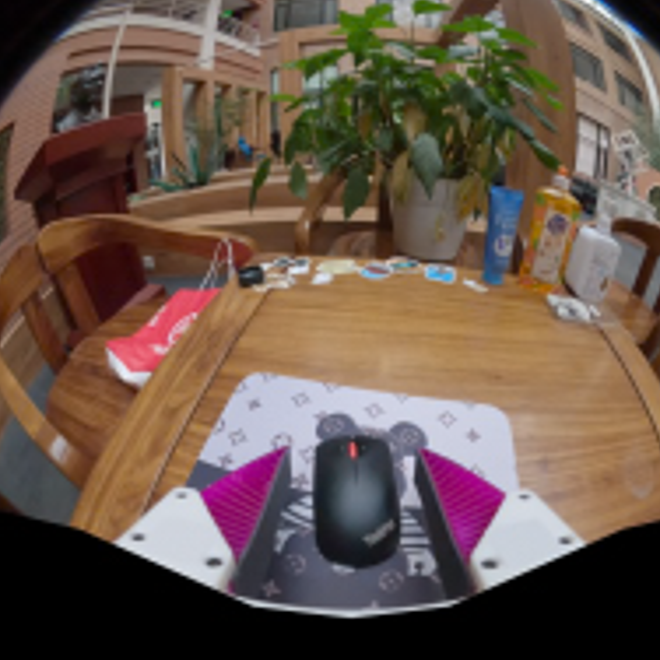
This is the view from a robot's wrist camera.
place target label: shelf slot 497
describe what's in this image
A gripper with magenta fingers is positioned around a black item on a patterned mat, on a wooden table with bottles, stickers and a potted plant at the far side.

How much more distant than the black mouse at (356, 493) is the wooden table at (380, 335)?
0.184m

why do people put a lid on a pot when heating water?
It traps heat and steam so the water boils faster.

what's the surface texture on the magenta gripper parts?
parallel ridges

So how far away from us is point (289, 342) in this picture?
0.345m

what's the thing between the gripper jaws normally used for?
It's a computer mouse, used to move the cursor and click on things.

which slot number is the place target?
slot 497

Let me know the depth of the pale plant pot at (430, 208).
0.778m

